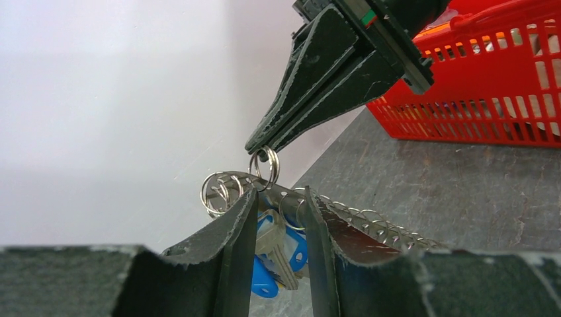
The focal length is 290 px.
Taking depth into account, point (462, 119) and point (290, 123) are 45.0 centimeters apart.
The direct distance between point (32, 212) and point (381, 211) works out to 66.5 centimeters.
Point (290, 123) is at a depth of 14.8 centimeters.
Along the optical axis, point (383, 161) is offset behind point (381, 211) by 11.3 centimeters.
